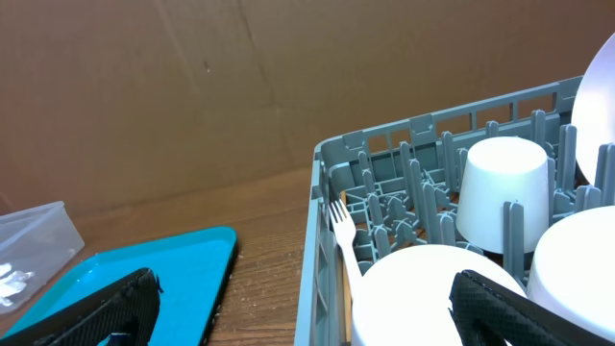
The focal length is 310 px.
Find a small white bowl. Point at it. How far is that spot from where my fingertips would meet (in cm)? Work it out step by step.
Where the fingertips would meet: pixel (304, 286), depth ~ 9.5 cm
Small white bowl: pixel (504, 173), depth ~ 26.9 cm
Ahead = object depth - fingertip depth = 26.9 - 9.5 = 17.4 cm
Right of the fingertips ~ 17.4 cm
Down from the fingertips ~ -3.3 cm
Total distance = sqrt(ahead**2 + right**2 + down**2) = sqrt(17.4**2 + 17.4**2 + (-3.3)**2) = 24.8 cm
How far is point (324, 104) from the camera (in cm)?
58.4
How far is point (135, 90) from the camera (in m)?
0.610
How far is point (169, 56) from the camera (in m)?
0.573
